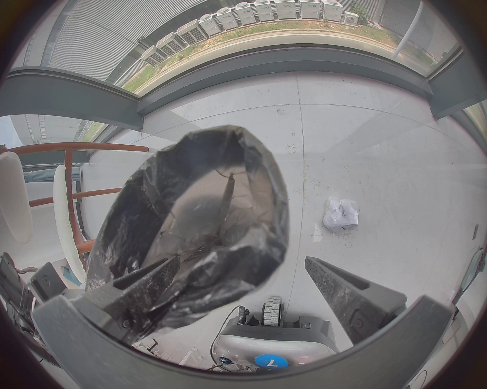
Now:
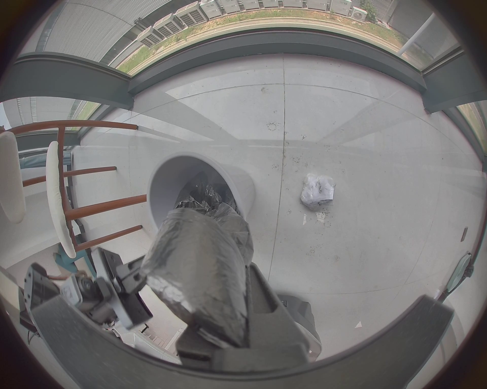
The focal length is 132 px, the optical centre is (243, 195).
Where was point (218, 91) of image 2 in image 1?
[232, 113]
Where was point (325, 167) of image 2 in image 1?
[345, 188]
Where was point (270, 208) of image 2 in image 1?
[292, 233]
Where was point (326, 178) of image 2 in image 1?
[349, 201]
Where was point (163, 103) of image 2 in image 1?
[175, 125]
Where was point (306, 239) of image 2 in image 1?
[328, 261]
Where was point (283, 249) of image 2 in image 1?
[305, 272]
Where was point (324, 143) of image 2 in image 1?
[344, 164]
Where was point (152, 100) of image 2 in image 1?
[163, 122]
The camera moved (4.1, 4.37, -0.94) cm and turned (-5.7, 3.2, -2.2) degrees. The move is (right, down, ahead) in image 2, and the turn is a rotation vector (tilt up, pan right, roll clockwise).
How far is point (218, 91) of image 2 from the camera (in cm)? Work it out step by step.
Match in image 1: (232, 113)
Lens distortion: too large to triangulate
Depth ≈ 39.8 cm
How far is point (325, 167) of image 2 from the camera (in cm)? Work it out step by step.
Match in image 1: (345, 188)
Lens distortion: too large to triangulate
Depth ≈ 36.4 cm
